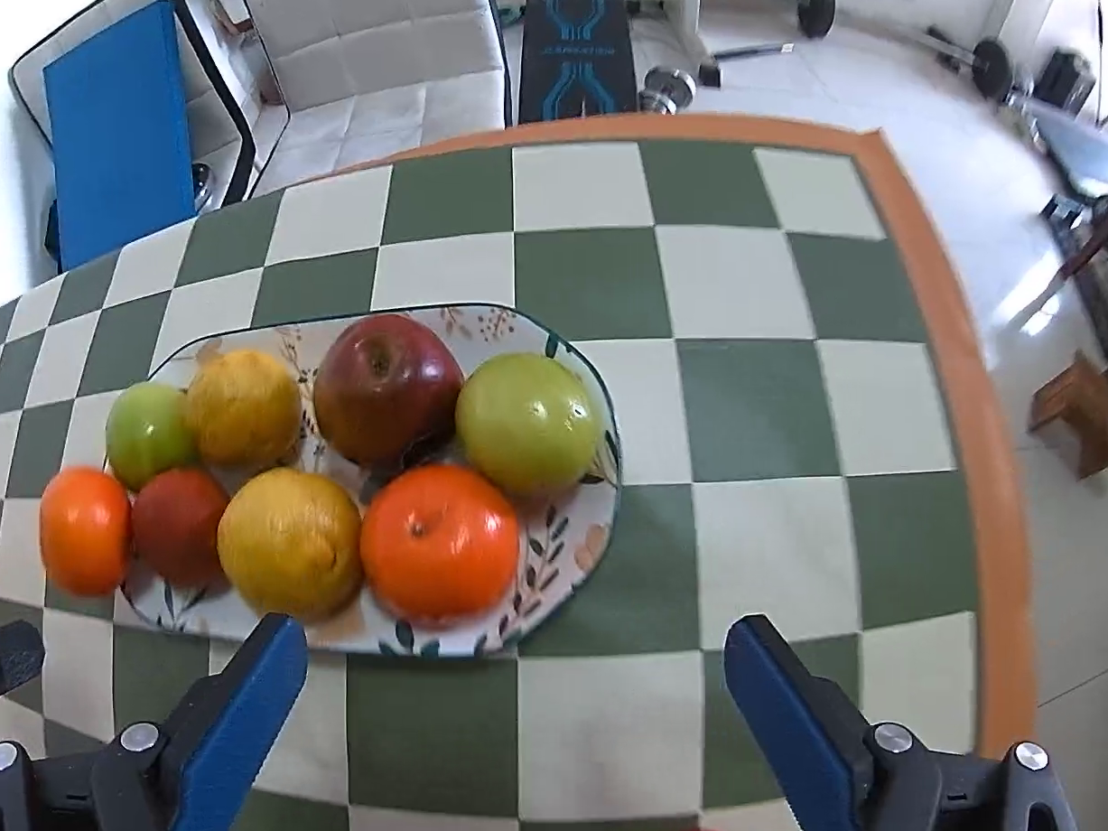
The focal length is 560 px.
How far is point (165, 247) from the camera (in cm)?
33.3
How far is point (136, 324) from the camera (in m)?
0.314
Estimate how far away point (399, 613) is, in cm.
20.3
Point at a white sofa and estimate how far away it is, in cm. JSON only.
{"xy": [372, 4], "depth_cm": 63.6}
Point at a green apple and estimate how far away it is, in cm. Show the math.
Location: (528, 422)
Edges: (502, 352), (563, 495)
Size in the image = sqrt((563 - 502)^2 + (495 - 352)^2) = 155 px
Actual size ≈ 5.9 cm
Distance from the camera = focal length * actual size / size in the image = 560 * 5.9 / 155 = 21.3 cm
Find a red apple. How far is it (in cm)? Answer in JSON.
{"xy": [387, 387], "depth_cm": 20.2}
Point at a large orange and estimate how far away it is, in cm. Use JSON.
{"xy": [83, 530], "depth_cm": 18.8}
